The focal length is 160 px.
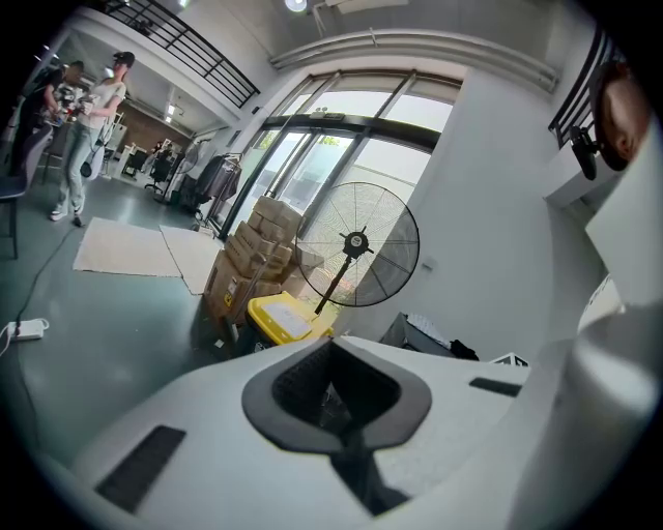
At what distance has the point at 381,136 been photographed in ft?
5.686

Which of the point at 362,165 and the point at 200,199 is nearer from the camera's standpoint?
the point at 362,165

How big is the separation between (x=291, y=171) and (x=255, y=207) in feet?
4.535

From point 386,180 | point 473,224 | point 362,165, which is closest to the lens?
point 473,224

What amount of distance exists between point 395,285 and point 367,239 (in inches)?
13.20

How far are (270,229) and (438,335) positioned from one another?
1.159 metres

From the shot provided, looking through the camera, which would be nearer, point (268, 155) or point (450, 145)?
point (450, 145)

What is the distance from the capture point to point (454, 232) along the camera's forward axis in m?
1.013

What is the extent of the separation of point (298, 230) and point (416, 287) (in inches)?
38.67

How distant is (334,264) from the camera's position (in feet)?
3.580

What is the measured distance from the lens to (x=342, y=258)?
1068mm

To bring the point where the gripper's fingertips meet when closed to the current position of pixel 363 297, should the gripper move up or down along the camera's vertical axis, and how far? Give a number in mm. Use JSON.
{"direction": "down", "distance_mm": 168}

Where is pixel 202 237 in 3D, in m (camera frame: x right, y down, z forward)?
(-2.178, -0.432, 2.188)

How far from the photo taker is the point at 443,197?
3.498 ft

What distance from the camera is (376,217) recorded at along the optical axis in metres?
0.975

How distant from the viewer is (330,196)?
994mm

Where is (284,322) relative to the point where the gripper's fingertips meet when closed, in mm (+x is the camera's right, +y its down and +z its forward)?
(-222, 217, 558)

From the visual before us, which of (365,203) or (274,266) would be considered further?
(274,266)

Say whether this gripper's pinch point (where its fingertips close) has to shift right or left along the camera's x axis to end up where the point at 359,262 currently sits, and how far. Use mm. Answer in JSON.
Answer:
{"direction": "right", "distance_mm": 184}

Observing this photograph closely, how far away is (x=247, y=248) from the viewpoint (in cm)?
100.9

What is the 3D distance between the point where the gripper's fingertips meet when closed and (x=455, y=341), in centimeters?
92.5

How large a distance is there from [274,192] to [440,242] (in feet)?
7.521

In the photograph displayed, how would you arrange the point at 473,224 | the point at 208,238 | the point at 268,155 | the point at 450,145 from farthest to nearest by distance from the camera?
1. the point at 268,155
2. the point at 208,238
3. the point at 450,145
4. the point at 473,224

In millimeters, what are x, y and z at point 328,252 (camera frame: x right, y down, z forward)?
(-19, -78, 1097)

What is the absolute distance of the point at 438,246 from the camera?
105.2cm

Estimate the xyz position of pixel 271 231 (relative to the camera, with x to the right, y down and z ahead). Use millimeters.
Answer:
(-402, -214, 1005)

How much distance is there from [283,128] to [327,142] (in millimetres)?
1254
